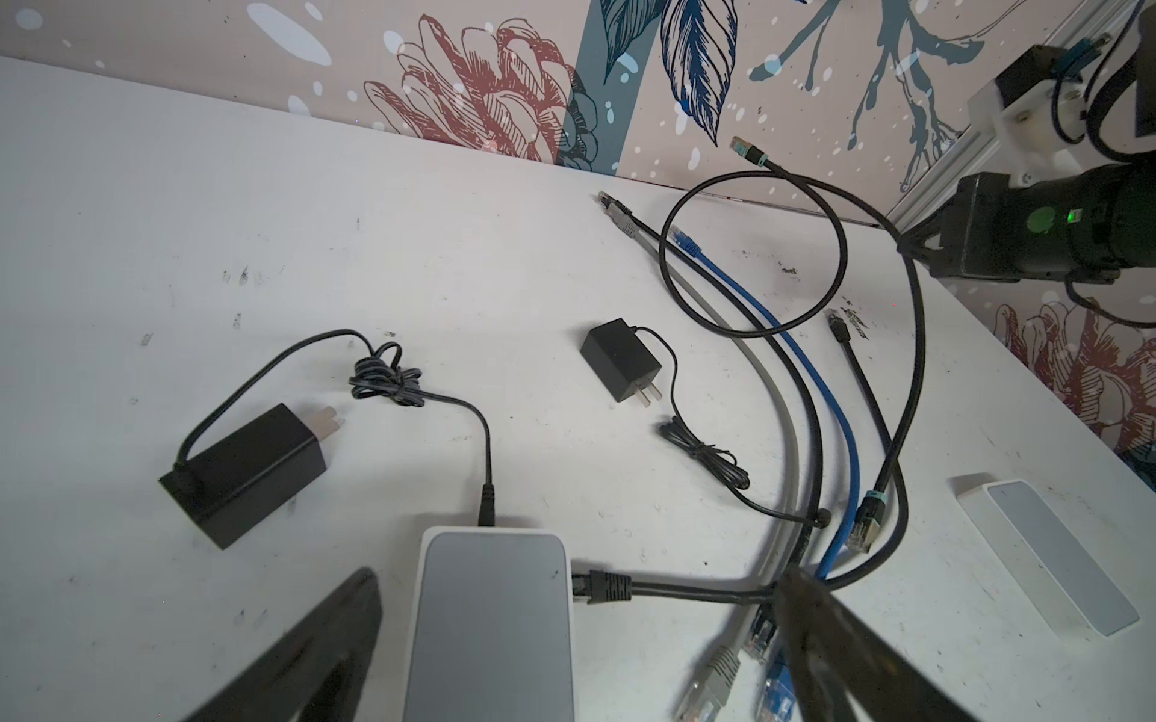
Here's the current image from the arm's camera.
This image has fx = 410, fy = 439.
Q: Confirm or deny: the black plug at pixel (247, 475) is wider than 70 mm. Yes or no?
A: no
